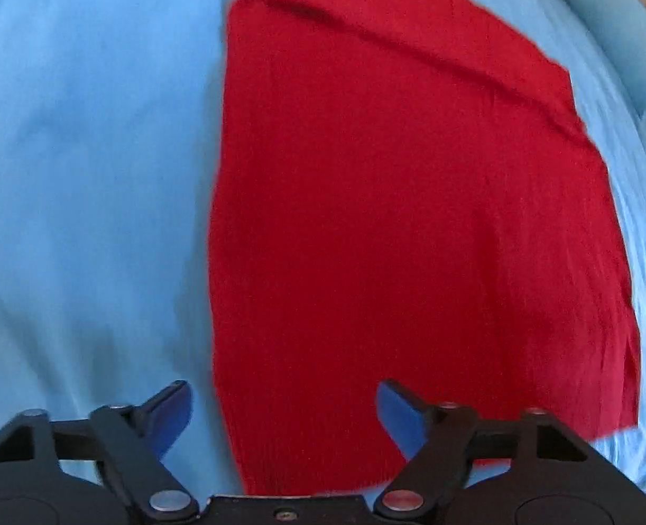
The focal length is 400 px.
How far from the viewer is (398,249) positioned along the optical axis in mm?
227

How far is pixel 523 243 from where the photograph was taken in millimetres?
275

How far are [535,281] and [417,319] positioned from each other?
121 mm

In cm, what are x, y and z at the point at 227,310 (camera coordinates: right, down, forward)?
(-4.5, 2.2, 17.9)

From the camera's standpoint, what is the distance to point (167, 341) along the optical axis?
16.6cm

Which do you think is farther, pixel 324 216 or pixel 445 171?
pixel 445 171

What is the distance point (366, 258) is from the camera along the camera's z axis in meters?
0.217

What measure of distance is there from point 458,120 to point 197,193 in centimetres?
21.7

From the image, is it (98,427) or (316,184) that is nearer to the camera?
(98,427)

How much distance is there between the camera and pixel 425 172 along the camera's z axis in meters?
0.256

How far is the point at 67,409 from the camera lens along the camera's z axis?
0.138 meters

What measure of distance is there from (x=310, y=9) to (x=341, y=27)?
30 millimetres

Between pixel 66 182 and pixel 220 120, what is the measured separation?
0.308 feet

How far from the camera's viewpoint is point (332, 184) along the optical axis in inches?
8.79

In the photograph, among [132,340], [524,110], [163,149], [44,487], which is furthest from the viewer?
[524,110]

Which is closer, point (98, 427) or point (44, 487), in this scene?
point (44, 487)

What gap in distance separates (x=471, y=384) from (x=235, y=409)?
142 mm

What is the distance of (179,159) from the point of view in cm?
19.7

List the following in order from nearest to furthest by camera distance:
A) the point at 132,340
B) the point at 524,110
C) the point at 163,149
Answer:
the point at 132,340
the point at 163,149
the point at 524,110

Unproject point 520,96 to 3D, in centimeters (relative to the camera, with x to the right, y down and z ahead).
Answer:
(21.2, -18.0, 35.5)

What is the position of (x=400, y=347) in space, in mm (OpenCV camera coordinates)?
(43, 46, 209)

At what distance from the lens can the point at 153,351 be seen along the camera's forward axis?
0.531ft

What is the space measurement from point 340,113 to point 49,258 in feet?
0.631
